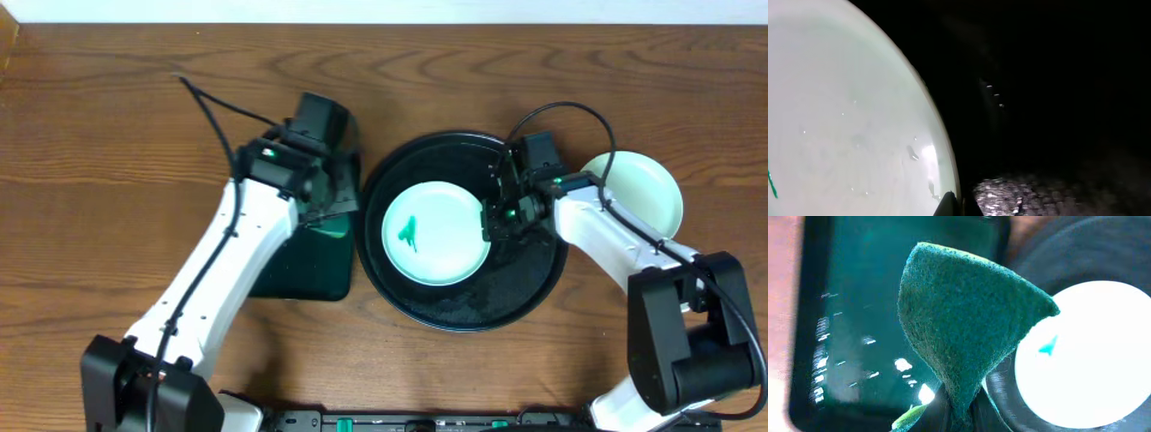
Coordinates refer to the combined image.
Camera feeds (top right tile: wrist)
Operator: Do you know how far the fingertips are from the plate at (834, 140)? No need to be exact.
Robot: approximately 7 cm
Operator: Find: distance between gripper tips and the tray at (834, 126). No need to be exact.
Robot: approximately 8 cm
